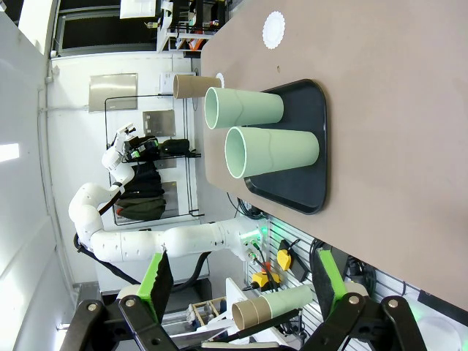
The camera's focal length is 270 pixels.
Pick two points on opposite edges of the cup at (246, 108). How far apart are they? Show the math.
Actual size ≈ 17.1 cm
Edge pixels: (205, 108), (283, 108)
Size in pixels = 283 - 205 = 78 px
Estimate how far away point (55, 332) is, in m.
2.767
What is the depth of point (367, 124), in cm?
36.6
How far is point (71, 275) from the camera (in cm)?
387.2
